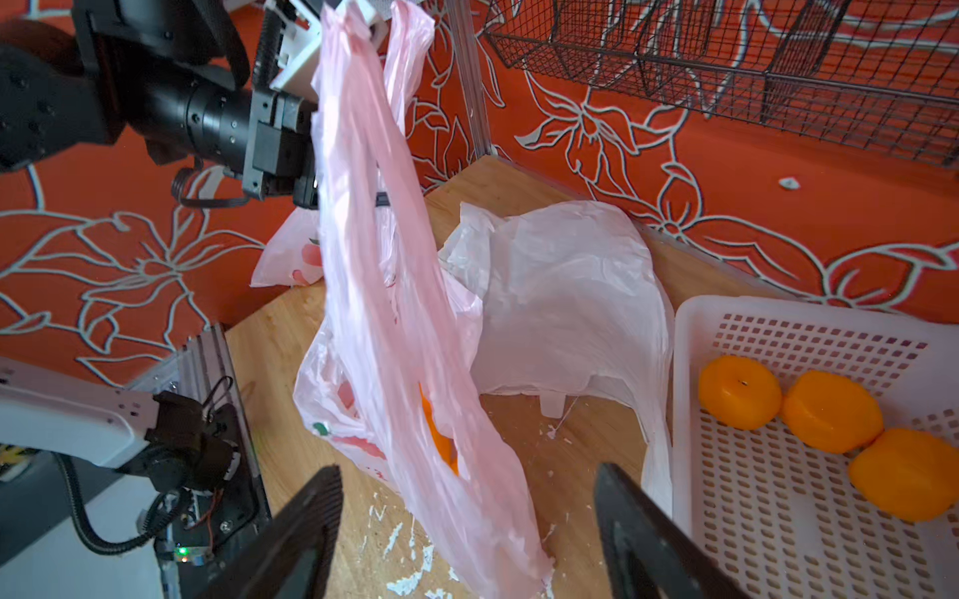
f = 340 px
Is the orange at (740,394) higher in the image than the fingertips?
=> Yes.
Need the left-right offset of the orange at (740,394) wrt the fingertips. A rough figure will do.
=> Looks like 29 cm right.
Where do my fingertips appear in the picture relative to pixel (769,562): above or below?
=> In the picture, the fingertips are above pixel (769,562).
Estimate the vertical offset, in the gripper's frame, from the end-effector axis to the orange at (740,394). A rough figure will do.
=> Move 17 cm down.
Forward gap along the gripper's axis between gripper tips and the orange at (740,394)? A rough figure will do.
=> 22 cm in the pointing direction.
